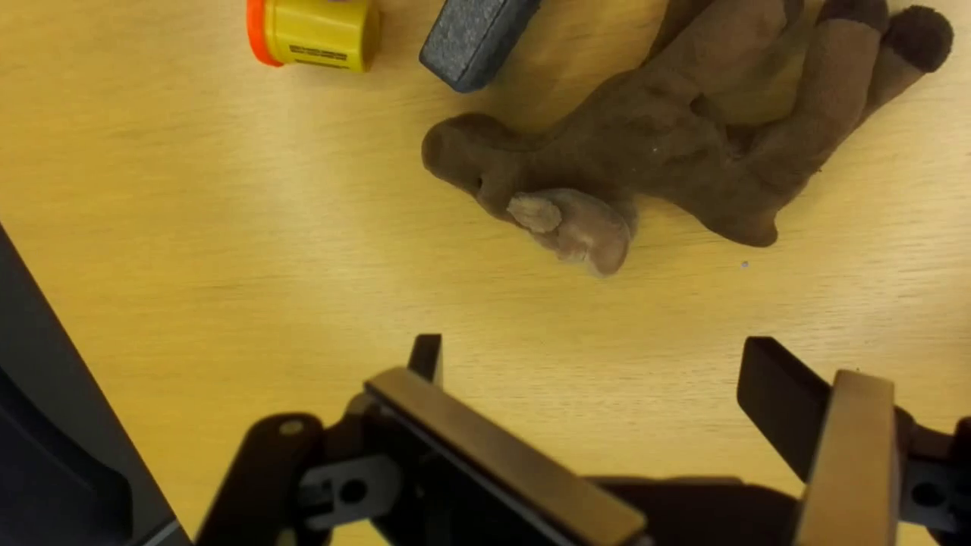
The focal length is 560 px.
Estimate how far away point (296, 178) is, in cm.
37.2
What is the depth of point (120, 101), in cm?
37.8
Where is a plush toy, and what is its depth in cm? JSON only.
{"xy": [642, 142], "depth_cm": 25.0}
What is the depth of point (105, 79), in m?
0.373
